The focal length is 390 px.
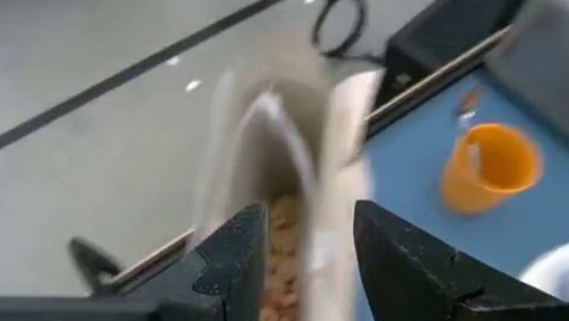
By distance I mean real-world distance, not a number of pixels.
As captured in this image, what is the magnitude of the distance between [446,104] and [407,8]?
1.545 meters

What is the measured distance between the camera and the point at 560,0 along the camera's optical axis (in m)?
0.434

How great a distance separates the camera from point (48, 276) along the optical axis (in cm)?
131.2

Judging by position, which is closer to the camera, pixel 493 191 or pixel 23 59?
pixel 493 191

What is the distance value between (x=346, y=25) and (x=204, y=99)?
2.456ft

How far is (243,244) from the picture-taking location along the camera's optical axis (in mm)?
80

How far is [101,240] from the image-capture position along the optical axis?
137.3cm

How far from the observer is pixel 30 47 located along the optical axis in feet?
5.947

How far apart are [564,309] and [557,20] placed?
1.734 feet

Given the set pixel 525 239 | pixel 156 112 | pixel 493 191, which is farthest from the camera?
pixel 156 112

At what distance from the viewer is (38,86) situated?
67.12 inches

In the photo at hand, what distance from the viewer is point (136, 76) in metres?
1.713

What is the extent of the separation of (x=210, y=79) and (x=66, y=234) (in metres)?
0.850

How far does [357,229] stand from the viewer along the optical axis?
10.7 cm

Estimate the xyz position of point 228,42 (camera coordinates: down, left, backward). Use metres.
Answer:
(-0.555, 0.264, -1.802)

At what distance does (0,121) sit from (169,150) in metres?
0.785

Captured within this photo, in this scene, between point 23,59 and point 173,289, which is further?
point 23,59

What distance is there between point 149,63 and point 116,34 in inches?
10.79

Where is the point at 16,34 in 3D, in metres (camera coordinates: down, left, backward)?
(-0.628, 1.332, -1.857)

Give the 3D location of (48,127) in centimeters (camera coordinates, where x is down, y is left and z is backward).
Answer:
(-14.2, 100.2, -160.0)

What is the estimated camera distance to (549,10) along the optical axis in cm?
44.7

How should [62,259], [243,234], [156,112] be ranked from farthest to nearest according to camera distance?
1. [156,112]
2. [62,259]
3. [243,234]

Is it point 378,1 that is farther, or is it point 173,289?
point 378,1
